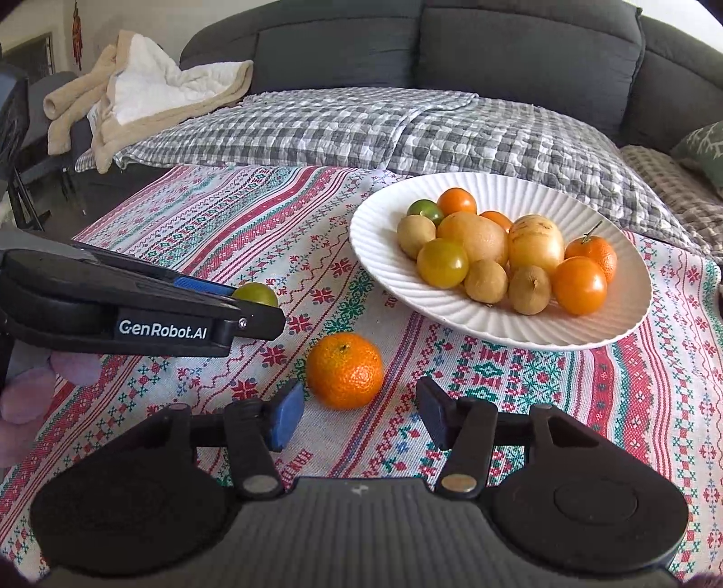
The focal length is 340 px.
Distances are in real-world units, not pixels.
| pixel (302, 37) to pixel (442, 256) dist | 41.5 inches |
| pixel (179, 230) observed depth | 12.4 inches |
| more distant: pixel (574, 218) or pixel (442, 256) | pixel (574, 218) |
| pixel (302, 37) observed depth | 31.4 inches |
| camera range to pixel (203, 89) | 35.9 inches |
| pixel (286, 161) depth estimate | 16.3 inches |
| estimated depth of pixel (384, 553) | 1.6 inches |
